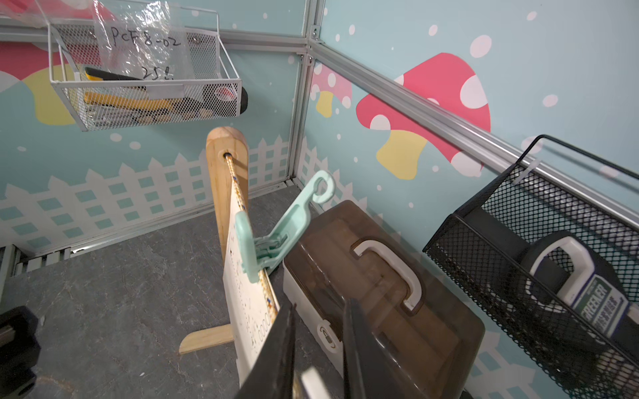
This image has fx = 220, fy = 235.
Looking at this photo, would you say the white clothespin @ <313, 381> is nearer to the camera than the brown-lidded box @ <380, 276>? Answer yes or no.
Answer: Yes
Looking at this photo, would you say the spot at pixel <395, 104> is nearer to the camera than the spot at pixel <296, 21>? Answer yes or no.
Answer: Yes
Looking at this photo, would you say the spot at pixel <73, 287> is nearer to the camera than the spot at pixel <352, 288>? Answer yes or no.
Answer: No
Looking at this photo, would you say the spot at pixel <229, 337> is nearer to the camera than the spot at pixel <287, 14>? Answer yes or no.
Answer: Yes
